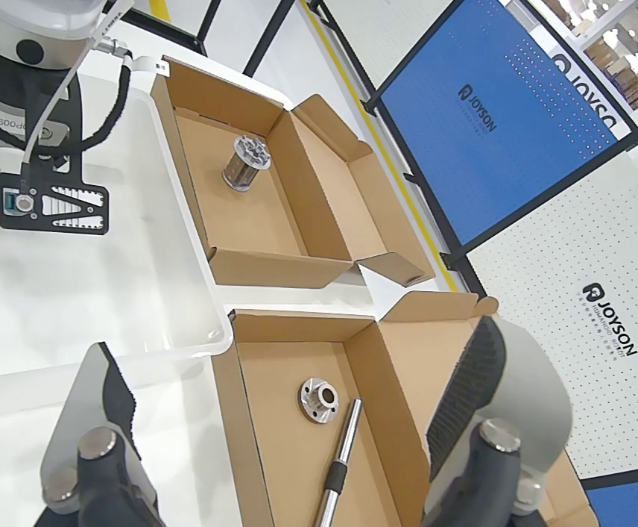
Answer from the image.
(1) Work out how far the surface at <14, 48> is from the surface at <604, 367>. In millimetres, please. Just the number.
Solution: 2226
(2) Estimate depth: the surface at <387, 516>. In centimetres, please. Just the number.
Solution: 37.1
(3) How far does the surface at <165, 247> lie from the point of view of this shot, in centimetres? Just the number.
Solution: 38.1
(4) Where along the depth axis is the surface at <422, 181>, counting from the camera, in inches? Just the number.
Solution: 100.9
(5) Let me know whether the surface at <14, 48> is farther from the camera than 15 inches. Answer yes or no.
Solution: No.
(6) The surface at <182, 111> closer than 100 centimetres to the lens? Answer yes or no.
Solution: Yes.
